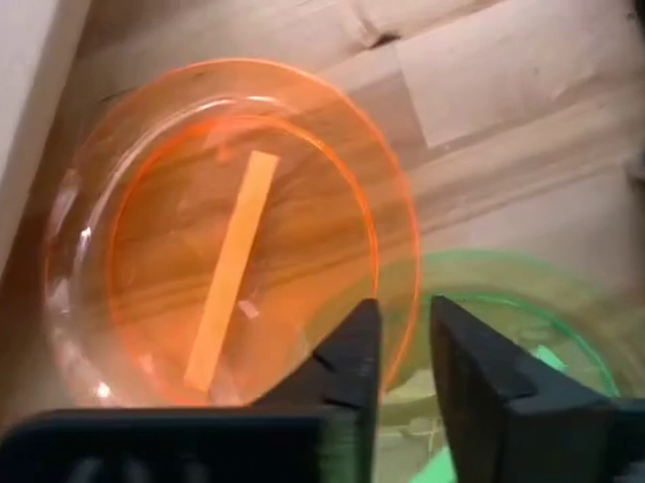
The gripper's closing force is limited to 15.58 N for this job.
**the depth at the orange plate at (168, 242)? (in cm)**
19.7

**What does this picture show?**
A dark gripper is over a wooden surface with two see-through plates, an orange one holding an orange strip and a green one with green pieces on it.

**Determine the distance from the orange plate at (168, 242) to the spot at (429, 215). (in cm)**
11.3

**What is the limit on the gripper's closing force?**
The closing force is limited to 15.58 N.

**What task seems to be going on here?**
Sorting pieces by colour onto plates

**Range to the spot at (269, 384)? (in cm)**
18.9

